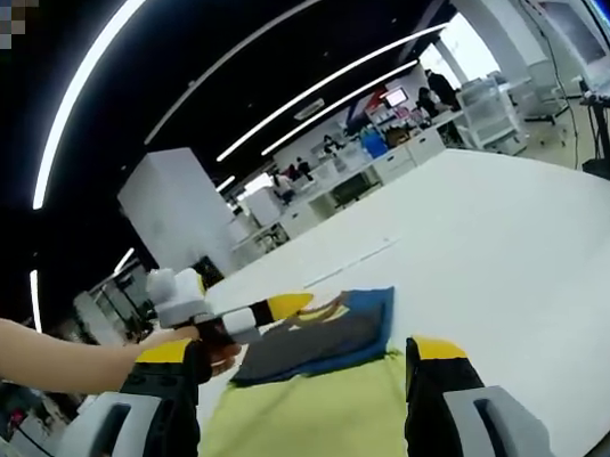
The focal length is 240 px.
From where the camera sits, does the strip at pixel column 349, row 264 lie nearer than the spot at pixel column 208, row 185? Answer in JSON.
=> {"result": true}
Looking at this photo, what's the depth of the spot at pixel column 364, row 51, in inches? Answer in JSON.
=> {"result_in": 164}
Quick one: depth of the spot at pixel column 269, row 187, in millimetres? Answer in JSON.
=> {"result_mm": 2800}
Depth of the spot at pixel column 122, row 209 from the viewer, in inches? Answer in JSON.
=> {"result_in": 129}
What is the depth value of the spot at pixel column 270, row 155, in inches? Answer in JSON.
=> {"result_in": 258}
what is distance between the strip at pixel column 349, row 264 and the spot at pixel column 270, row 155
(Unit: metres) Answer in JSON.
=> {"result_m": 6.42}
